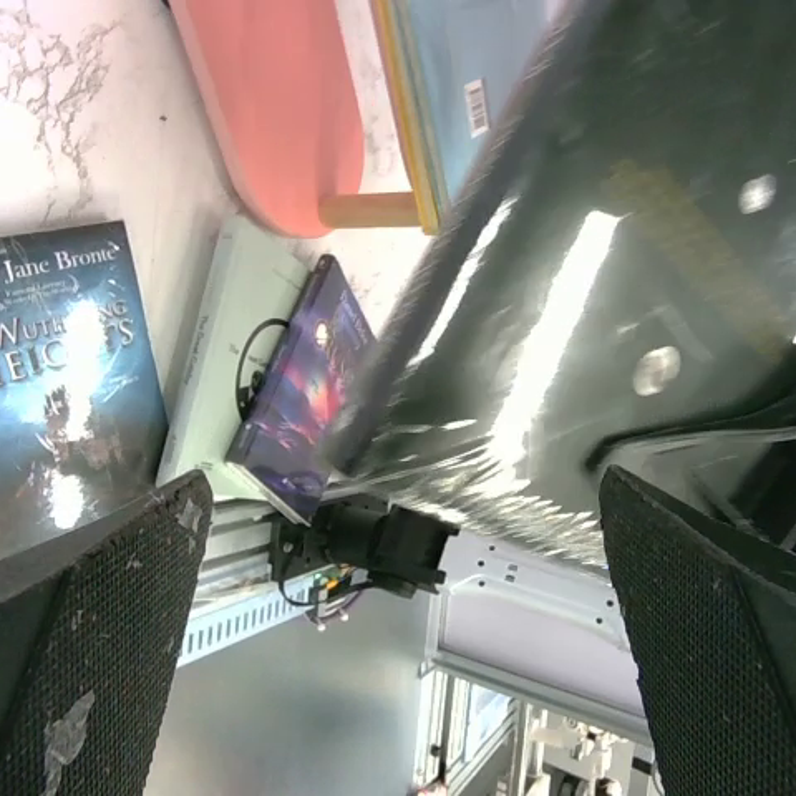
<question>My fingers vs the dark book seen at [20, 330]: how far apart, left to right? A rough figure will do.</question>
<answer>0.23 meters to the left or so.</answer>
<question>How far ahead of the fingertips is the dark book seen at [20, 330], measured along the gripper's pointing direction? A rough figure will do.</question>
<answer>It's 0.20 meters.</answer>
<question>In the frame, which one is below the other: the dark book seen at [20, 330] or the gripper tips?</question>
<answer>In the frame, the gripper tips are below the dark book seen at [20, 330].</answer>
